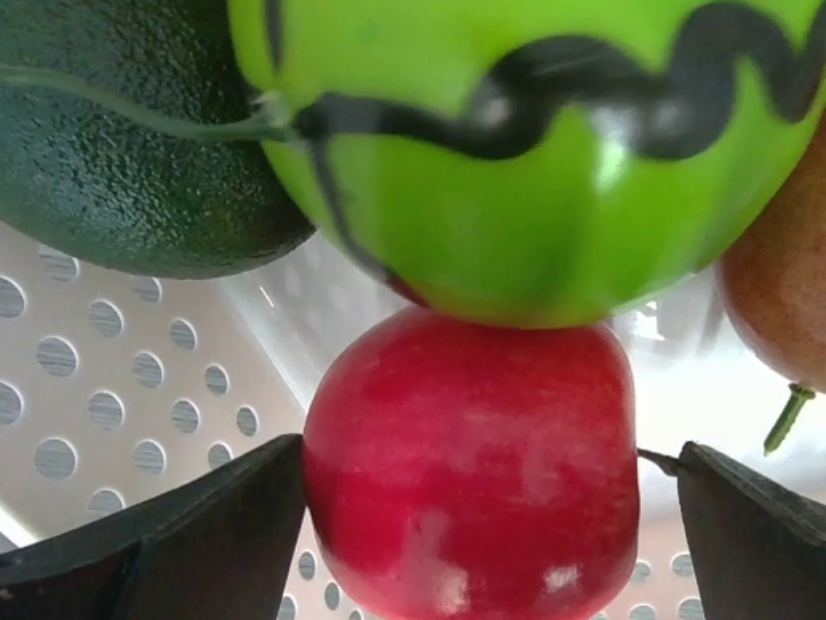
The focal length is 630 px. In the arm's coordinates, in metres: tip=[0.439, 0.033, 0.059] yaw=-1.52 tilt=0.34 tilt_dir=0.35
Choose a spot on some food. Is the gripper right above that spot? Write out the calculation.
Food: pixel (470, 462)
Spot straight below the gripper: (491, 449)
Gap right in the image ≈ 0.000 m
Gap up in the image ≈ 0.024 m (measured parallel to the ground, though from here the point appears below the landing spot)
Image right, in the arm's axes = (cos(yaw), sin(yaw)) = (cos(-1.52), sin(-1.52)) = (0.051, -0.999)
Image up, in the arm's axes = (-sin(yaw), cos(yaw)) = (0.999, 0.051)
Move = gap right × image right + gap up × image up = 0.000 × (0.051, -0.999) + 0.024 × (0.999, 0.051) = (0.024, 0.001) m
New position = tip + move = (0.439, 0.033) + (0.024, 0.001) = (0.463, 0.034) m
Distance to move = √(0.024² + 0.001²) = 0.024 m
Lined up (within 0.02 m)? 0.024 ≥ 0.02, so no
